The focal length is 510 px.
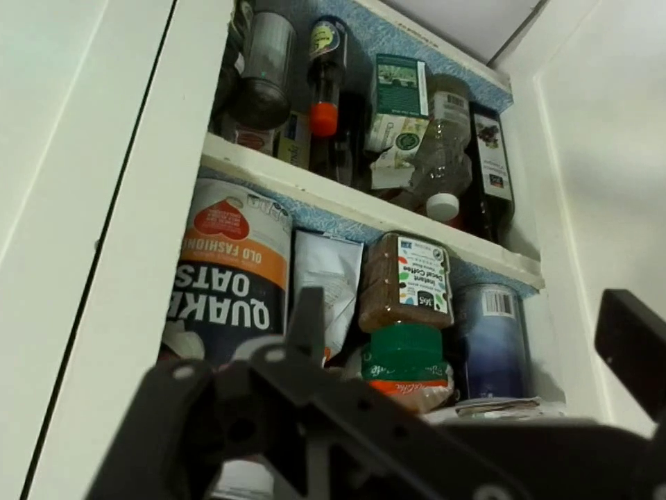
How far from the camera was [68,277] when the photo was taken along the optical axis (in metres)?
0.311

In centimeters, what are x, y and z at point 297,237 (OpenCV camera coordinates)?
(-3.4, -1.2, 49.6)

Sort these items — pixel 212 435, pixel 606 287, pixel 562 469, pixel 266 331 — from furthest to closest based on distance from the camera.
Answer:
1. pixel 606 287
2. pixel 266 331
3. pixel 212 435
4. pixel 562 469

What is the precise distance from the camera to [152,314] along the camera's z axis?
1.065ft

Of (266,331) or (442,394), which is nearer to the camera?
(266,331)

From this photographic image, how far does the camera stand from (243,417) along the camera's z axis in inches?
4.50

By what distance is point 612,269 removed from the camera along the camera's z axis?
47.7 cm

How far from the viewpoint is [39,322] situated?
0.293 m

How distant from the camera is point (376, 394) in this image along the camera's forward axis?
0.094 meters

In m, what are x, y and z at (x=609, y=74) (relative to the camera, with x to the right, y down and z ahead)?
(0.291, -0.185, 0.522)

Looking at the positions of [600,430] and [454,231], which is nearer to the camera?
[600,430]

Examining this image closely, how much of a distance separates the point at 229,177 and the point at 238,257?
74mm

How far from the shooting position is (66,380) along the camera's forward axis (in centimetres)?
28.7

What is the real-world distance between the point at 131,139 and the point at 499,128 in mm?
543

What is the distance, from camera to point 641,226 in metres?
0.455

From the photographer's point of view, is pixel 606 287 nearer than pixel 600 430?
No

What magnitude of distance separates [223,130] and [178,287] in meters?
0.272

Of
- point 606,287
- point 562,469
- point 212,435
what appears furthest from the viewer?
point 606,287

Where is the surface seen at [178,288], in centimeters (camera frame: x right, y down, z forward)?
(-11.0, 2.8, 37.1)

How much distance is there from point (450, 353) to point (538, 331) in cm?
10.5

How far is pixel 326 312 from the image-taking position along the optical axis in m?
0.470

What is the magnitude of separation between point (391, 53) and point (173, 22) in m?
0.325

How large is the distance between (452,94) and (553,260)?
0.273 m
